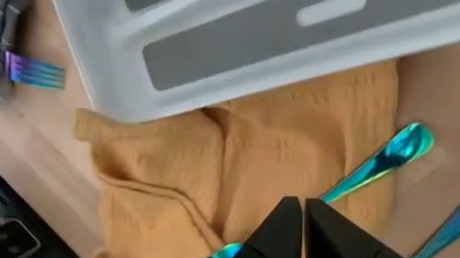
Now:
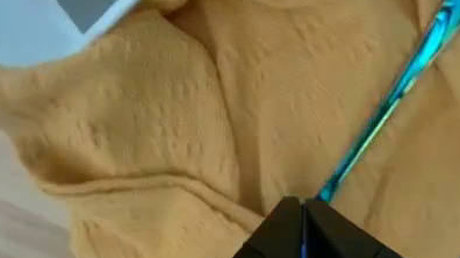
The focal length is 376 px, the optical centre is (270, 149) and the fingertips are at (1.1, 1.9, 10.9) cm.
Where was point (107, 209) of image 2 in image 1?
[131, 198]
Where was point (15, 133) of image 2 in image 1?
[94, 142]
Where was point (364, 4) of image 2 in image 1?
[315, 151]
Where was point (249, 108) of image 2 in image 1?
[236, 169]
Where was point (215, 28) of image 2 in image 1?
[231, 123]
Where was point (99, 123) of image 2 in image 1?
[144, 155]
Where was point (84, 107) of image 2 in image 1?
[140, 146]
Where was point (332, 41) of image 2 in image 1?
[294, 157]
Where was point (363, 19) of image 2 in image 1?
[311, 158]
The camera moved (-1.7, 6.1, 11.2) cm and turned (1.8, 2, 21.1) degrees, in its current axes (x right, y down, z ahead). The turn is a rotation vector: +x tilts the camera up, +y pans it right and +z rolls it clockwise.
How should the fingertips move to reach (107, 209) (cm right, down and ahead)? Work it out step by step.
Same point in image 1: (131, 198)
Lens distortion: small
Without the rotation = (131, 198) rotated by (-1.8, -2, -21.1) degrees = (145, 261)
Parallax in y = 261 - 209 = 52 px
Pixels from centre = 261 - 149 = 112 px
Depth = (focal length × move down - pixels from centre × move ahead) / parallax = (376 × 6.1 - 112 × 11.2) / 52 = (2293.6 - 1254.4) / 52 = 1039.2 / 52 = 20.0 cm
Right of the camera = (x - centre x) × depth / focal length = (107 - 270) × 20.0 / 376 = -8.7 cm
Down from the camera = (y - centre y) × depth / focal length = (209 - 149) × 20.0 / 376 = 3.2 cm
From the fingertips = (right, down, depth) - fingertips = (-8.7, 3.2, 20.0) - (1.1, 1.9, 10.9) = (-9.8, 1.3, 9.1) cm
Would closing now pinch that exact spot? no
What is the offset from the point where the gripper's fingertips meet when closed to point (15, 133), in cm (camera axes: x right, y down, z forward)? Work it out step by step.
Same point in image 1: (94, 142)
Lens distortion: small
Without the rotation = (94, 142) rotated by (-1.8, -2, -21.1) degrees = (89, 221)
Parallax in y = 221 - 133 = 88 px
Pixels from centre = 221 - 149 = 72 px
Depth = (focal length × move down - pixels from centre × move ahead) / parallax = (376 × 6.1 - 72 × 11.2) / 88 = (2293.6 - 806.4) / 88 = 1487.2 / 88 = 16.9 cm
Right of the camera = (x - centre x) × depth / focal length = (15 - 270) × 16.9 / 376 = -11.5 cm
Down from the camera = (y - centre y) × depth / focal length = (133 - 149) × 16.9 / 376 = -0.7 cm
From the fingertips = (right, down, depth) - fingertips = (-11.5, -0.7, 16.9) - (1.1, 1.9, 10.9) = (-12.6, -2.6, 6.0) cm
Would closing now pinch that exact spot? no
